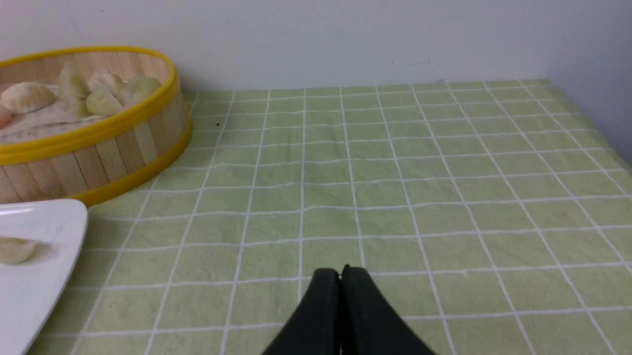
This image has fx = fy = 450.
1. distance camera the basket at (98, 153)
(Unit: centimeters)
about 39.2 centimeters
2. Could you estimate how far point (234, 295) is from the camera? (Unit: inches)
about 12.4 inches
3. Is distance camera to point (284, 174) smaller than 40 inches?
yes
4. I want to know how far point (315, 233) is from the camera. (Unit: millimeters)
about 362 millimeters
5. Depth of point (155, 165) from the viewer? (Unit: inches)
about 17.3 inches
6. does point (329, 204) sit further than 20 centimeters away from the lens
yes
